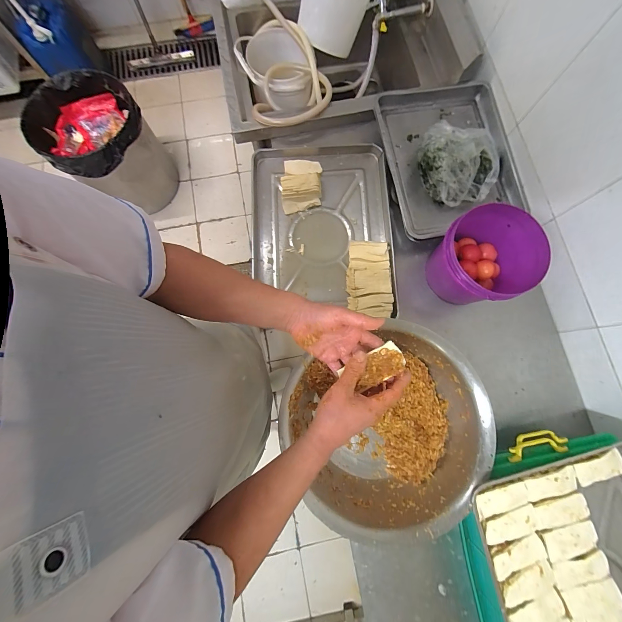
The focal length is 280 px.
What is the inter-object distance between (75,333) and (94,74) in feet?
5.293

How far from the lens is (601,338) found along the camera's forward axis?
2.241 ft

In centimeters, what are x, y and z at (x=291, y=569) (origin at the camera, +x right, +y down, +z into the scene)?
(-9.2, 121.7, 129.7)

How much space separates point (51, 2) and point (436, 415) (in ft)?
7.816

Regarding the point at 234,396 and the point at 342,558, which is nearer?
the point at 234,396

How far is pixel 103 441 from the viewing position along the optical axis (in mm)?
221

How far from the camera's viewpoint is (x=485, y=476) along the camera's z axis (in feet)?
1.955

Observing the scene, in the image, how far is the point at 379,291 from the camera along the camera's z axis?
2.509 ft

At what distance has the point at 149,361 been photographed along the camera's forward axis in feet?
0.970

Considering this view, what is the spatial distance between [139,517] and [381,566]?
71.5cm

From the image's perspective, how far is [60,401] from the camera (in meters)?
0.202

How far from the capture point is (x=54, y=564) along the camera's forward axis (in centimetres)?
17.0

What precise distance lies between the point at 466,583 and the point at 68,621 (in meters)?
0.887

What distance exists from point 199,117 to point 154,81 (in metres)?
0.328

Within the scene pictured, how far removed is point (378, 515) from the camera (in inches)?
24.36

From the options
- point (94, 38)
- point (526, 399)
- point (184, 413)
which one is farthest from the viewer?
point (94, 38)

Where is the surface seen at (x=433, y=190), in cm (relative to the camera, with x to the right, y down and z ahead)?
(36.4, -35.9, 82.2)

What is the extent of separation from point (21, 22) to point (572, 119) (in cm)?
218.8

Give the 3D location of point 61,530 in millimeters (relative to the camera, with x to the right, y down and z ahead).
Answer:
(-163, 143, 180)

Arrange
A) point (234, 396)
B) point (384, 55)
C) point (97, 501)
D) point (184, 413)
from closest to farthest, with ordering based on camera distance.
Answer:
1. point (97, 501)
2. point (184, 413)
3. point (234, 396)
4. point (384, 55)

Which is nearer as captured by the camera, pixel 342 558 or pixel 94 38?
pixel 342 558

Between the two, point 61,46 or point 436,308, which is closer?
point 436,308

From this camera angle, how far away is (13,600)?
0.151 metres
